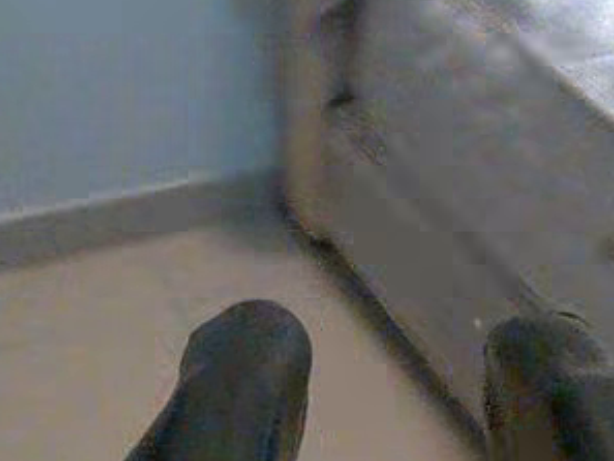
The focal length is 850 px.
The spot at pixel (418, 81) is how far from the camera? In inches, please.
Close to 38.5 in.

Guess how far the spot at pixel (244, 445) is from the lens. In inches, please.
It's roughly 2.7 in from the lens.

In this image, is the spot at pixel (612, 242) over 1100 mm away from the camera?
No.

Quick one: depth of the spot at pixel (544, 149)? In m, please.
About 0.793 m from the camera.

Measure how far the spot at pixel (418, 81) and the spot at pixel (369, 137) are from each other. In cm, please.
I get 16.4 cm.

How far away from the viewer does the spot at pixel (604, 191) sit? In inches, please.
28.7 in, roughly.

